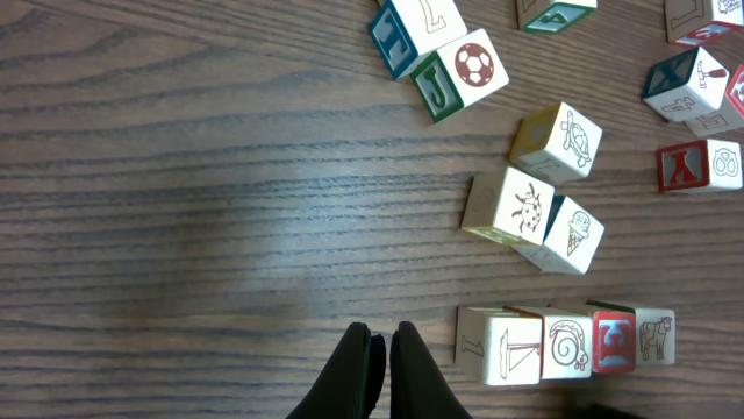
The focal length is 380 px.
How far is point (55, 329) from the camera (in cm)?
14.3
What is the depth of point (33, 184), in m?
0.14
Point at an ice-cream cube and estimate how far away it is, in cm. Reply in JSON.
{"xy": [572, 233], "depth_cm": 18.8}
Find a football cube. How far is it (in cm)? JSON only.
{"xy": [459, 72], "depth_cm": 17.4}
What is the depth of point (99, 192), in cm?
15.1
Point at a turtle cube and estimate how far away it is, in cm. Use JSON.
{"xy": [558, 140], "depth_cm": 19.0}
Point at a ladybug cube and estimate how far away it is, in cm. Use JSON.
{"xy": [508, 207], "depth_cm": 17.7}
